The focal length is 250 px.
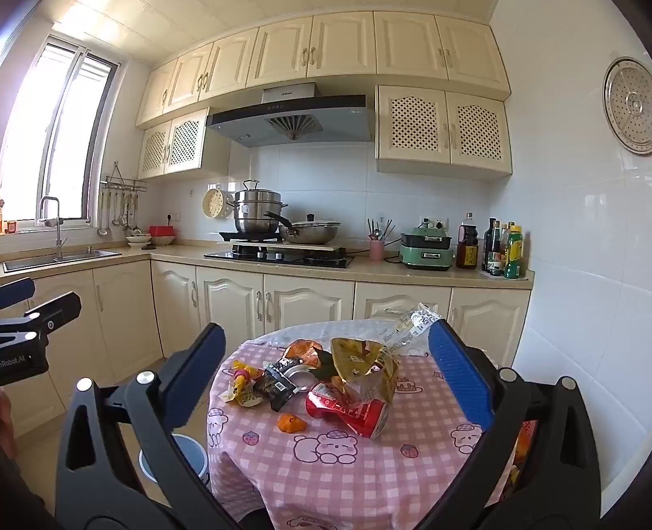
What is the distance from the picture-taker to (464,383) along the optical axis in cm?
7.7

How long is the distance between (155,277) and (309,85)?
145.9cm

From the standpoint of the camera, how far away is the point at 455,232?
57.00 inches

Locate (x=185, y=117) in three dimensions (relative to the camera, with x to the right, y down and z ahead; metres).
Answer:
(-1.048, -1.073, 1.420)

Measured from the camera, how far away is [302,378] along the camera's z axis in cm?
36.6

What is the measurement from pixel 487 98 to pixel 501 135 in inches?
9.48

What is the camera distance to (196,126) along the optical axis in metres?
1.407

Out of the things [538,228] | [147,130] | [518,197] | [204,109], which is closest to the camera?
[538,228]

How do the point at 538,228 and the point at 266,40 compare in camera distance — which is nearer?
the point at 538,228

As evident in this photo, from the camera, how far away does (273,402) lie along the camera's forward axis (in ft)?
1.093

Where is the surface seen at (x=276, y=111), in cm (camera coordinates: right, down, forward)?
(-25.2, -77.3, 109.2)

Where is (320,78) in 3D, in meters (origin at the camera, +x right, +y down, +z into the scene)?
(-0.034, -1.002, 1.098)

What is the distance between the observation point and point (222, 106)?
1366 mm

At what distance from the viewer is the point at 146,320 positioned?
1289mm

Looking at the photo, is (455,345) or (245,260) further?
(245,260)

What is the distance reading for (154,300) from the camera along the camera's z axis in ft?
4.431

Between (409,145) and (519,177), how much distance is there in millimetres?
625

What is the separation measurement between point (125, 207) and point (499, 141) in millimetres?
2631

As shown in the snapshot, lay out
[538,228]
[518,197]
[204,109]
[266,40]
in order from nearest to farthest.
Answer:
[538,228] < [518,197] < [266,40] < [204,109]

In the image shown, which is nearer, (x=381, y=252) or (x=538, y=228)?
(x=538, y=228)

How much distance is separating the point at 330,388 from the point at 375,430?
3.42 inches

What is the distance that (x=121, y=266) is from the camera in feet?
3.538

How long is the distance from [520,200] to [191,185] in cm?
232.4
